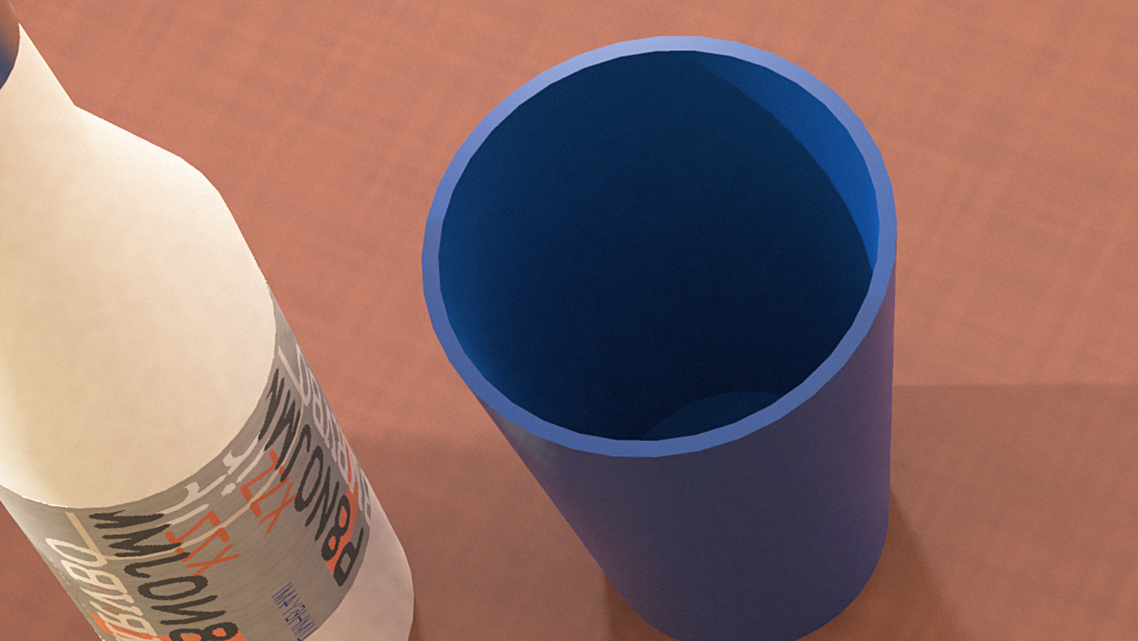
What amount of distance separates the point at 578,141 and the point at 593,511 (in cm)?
6.8

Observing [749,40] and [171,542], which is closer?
[171,542]

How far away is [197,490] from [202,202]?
52mm

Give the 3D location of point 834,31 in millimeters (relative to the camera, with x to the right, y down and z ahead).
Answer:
(56, -61, 785)

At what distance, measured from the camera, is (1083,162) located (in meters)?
0.76

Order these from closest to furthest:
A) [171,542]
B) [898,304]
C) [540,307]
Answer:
[171,542]
[540,307]
[898,304]

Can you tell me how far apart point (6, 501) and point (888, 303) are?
0.16 meters

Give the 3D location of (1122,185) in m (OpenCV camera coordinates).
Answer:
(0.113, -0.028, 0.755)

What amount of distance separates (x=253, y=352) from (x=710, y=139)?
3.95 inches

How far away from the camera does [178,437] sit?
618 millimetres

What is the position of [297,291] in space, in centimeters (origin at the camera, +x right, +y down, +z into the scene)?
(-5.7, -0.6, 77.8)

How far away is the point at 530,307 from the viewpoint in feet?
2.25

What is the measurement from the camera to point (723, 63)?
25.74 inches

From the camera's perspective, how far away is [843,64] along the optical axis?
780 millimetres

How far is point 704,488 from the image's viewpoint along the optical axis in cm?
63.3

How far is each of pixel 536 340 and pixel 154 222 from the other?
11.2cm

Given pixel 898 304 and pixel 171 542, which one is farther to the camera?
pixel 898 304

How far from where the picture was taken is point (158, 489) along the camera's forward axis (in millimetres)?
628

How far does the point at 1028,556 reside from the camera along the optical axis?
0.72 m

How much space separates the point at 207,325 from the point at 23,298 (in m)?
0.04

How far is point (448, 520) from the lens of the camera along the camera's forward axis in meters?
0.75

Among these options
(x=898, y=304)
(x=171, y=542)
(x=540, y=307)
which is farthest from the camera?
(x=898, y=304)
